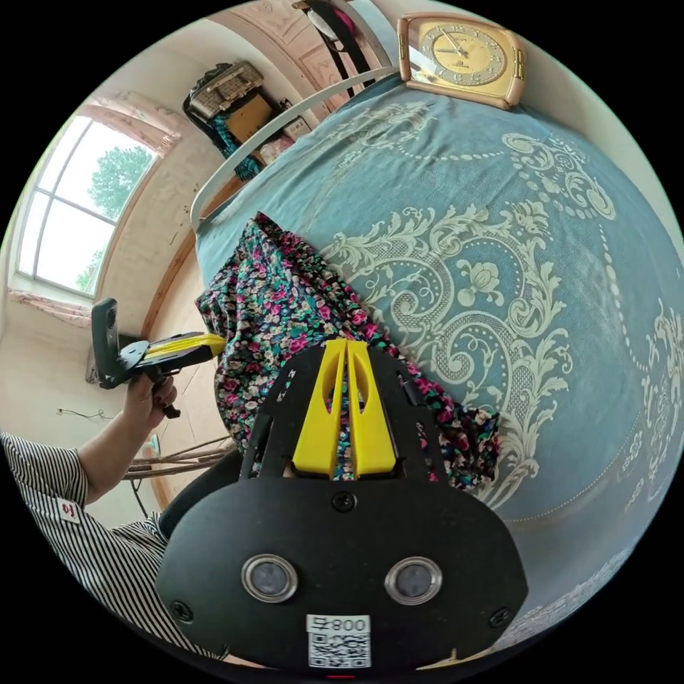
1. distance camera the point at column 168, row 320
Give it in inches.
about 85.5 inches
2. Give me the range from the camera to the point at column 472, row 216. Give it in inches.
about 7.9 inches
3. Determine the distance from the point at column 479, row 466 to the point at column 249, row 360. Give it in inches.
about 11.6 inches
